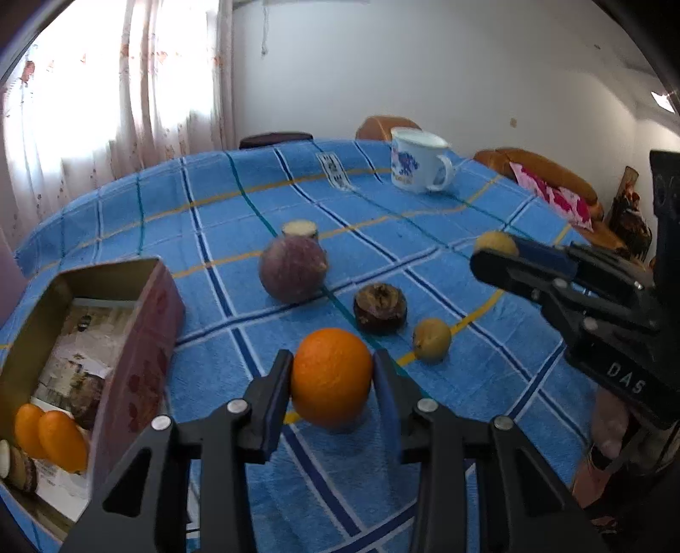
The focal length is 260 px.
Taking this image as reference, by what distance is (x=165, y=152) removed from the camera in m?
1.189

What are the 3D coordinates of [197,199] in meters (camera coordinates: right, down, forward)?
(-0.192, -0.130, 0.318)

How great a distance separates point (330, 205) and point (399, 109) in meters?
2.333

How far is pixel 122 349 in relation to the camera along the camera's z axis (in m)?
0.097

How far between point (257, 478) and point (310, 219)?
10.31 inches

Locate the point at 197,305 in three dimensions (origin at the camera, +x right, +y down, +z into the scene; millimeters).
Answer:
(-106, 11, 184)

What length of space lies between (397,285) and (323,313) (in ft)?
0.224

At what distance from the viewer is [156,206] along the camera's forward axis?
0.973ft

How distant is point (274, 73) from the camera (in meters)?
1.703

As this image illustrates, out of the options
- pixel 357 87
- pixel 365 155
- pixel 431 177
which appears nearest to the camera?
pixel 431 177

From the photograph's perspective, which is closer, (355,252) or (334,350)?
(334,350)

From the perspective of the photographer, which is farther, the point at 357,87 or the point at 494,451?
the point at 357,87

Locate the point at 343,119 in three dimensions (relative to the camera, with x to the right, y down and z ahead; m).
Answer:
(0.103, -1.585, 2.030)

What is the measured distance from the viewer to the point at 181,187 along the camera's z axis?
31.2 cm

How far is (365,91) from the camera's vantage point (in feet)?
6.019

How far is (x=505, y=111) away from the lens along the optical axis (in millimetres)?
1758

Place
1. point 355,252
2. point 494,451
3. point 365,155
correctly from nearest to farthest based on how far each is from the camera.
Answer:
point 494,451 < point 355,252 < point 365,155

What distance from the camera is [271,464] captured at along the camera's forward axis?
0.105 m

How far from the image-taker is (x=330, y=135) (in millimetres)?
2130

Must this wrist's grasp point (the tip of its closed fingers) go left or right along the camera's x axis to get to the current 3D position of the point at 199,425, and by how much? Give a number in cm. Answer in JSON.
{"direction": "left", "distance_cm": 4.3}

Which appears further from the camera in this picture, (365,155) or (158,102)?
(158,102)

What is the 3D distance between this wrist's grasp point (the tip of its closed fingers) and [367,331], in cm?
5.1

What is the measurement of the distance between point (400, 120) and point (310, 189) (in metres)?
1.306

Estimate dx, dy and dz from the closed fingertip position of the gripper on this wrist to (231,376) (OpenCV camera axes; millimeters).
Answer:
(-61, 17, 12)

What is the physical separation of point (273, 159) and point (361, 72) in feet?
7.354

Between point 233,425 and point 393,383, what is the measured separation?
2.27 inches

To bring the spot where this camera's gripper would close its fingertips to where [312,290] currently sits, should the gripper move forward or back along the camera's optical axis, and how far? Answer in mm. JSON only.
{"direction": "forward", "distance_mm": 51}
